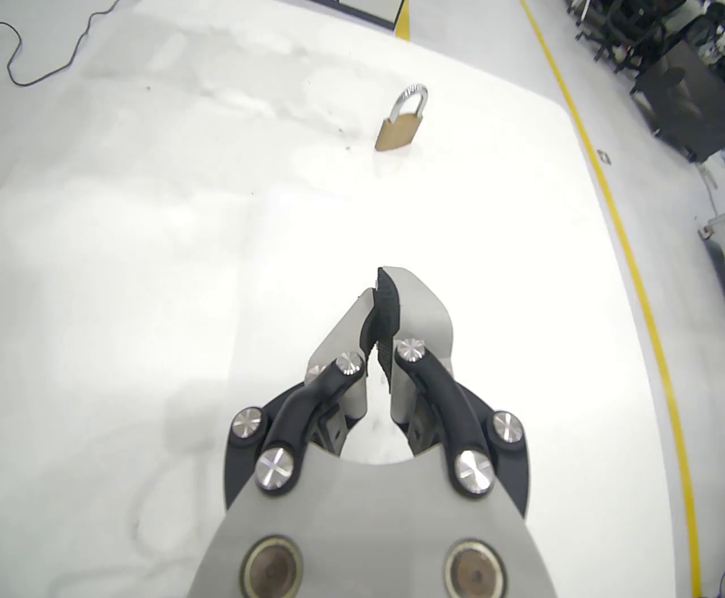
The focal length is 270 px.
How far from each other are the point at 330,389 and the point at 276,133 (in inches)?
9.89

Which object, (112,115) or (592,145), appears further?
(592,145)

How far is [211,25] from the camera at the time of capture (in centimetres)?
27.9

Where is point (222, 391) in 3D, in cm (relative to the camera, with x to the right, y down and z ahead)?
(-8.9, 6.5, 16.0)

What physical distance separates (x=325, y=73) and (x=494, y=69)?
93.26 inches

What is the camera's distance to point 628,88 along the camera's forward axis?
2.821m

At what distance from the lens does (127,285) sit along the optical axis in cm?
16.7

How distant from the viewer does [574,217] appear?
323 mm

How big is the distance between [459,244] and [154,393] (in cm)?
25.7

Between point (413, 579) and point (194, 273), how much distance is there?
19.7 cm

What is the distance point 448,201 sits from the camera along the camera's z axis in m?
0.270

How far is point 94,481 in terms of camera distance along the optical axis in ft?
0.420

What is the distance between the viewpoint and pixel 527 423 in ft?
0.671

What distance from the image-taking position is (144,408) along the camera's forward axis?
147 mm

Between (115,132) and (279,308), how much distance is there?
207 mm

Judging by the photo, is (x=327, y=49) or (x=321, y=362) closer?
(x=321, y=362)

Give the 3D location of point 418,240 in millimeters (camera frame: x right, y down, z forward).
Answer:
(45, -40, 240)

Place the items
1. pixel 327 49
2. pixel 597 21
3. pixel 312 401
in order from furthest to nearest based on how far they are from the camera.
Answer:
pixel 597 21 → pixel 327 49 → pixel 312 401

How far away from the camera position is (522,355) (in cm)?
22.6

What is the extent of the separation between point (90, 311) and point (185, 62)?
0.851 feet

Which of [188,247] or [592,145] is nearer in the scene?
[188,247]

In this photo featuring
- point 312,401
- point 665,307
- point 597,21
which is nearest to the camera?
point 312,401

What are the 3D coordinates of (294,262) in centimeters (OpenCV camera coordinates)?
(-5.5, -1.8, 20.2)
